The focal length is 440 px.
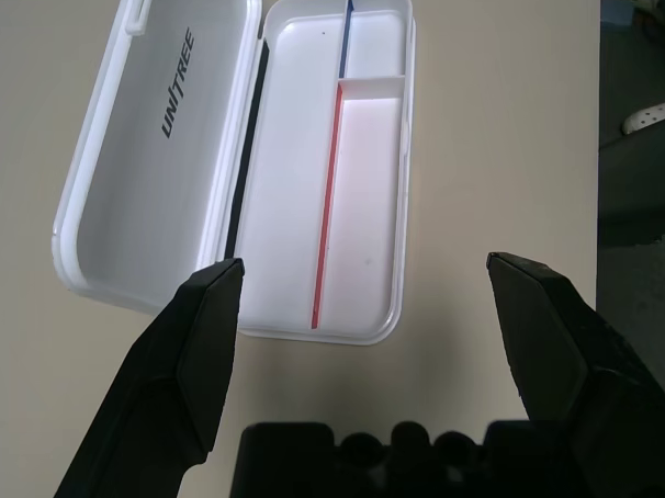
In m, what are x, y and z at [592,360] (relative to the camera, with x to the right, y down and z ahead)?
(0.045, 0.019, 0.074)

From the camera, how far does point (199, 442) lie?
0.09 meters

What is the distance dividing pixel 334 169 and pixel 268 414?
126 mm

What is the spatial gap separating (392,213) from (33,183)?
0.22 m

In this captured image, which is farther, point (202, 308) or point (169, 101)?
point (169, 101)

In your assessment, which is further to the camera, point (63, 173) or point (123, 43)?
point (63, 173)

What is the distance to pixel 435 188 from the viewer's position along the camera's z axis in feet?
0.73

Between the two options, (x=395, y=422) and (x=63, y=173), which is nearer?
(x=395, y=422)

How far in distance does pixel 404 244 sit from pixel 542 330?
12.2 cm

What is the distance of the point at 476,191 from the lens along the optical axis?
0.713 ft

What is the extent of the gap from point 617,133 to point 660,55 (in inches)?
9.55

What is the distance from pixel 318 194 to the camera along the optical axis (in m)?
0.23

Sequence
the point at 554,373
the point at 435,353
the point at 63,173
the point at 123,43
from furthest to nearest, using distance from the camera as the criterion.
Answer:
the point at 63,173, the point at 435,353, the point at 123,43, the point at 554,373

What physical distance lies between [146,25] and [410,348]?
0.17 metres

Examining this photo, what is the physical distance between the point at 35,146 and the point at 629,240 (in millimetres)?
499

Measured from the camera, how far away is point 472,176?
22.0 centimetres

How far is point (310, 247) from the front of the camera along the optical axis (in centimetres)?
21.7

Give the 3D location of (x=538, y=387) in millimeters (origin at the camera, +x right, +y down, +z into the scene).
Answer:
(44, 30, 91)

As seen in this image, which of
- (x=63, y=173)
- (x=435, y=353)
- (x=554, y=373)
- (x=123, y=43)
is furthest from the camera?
(x=63, y=173)

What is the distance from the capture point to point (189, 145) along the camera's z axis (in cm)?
19.9

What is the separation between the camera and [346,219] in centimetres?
21.9

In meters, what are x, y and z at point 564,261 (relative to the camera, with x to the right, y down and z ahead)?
(0.107, 0.006, 0.199)

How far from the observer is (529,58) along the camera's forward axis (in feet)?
0.78
